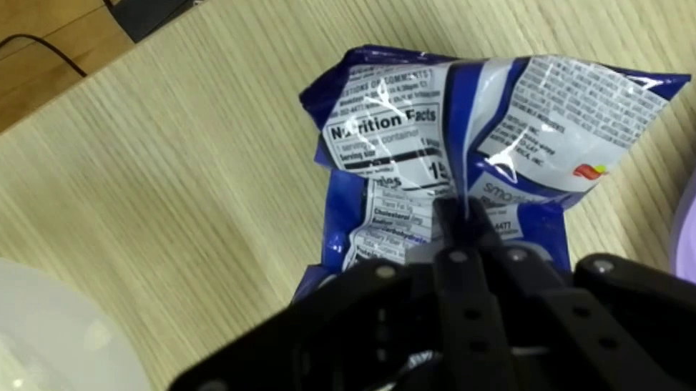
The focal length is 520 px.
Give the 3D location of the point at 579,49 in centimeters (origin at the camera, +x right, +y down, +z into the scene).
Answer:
(10.5, -6.6, 23.2)

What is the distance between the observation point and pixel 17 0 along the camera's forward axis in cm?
98.3

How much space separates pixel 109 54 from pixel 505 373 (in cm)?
106.9

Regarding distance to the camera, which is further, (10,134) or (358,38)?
(10,134)

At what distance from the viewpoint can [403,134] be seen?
161 millimetres

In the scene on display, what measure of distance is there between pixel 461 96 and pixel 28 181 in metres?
0.234

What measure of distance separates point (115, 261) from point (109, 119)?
0.076m

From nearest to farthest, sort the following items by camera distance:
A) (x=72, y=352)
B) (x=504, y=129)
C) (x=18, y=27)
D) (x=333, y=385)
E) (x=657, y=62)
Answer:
1. (x=333, y=385)
2. (x=504, y=129)
3. (x=72, y=352)
4. (x=657, y=62)
5. (x=18, y=27)

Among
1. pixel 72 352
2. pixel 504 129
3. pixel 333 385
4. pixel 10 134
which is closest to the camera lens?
pixel 333 385

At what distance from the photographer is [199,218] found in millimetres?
271

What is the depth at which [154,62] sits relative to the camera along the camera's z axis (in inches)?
9.94

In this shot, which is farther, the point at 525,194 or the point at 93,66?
the point at 93,66

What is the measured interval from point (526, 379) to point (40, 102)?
1.150 meters

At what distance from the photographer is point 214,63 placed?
250mm

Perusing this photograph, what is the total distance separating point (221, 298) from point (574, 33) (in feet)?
0.716

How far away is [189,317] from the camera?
0.941 feet

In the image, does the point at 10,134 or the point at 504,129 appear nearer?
the point at 504,129

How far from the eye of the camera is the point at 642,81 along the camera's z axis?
0.141 metres

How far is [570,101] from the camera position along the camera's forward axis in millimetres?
145

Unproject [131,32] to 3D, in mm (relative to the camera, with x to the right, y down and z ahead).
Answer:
(-384, -289, 927)

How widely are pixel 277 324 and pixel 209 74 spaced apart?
0.178 meters

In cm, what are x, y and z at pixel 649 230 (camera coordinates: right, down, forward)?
(14.6, 1.7, 25.0)

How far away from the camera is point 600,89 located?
143 millimetres
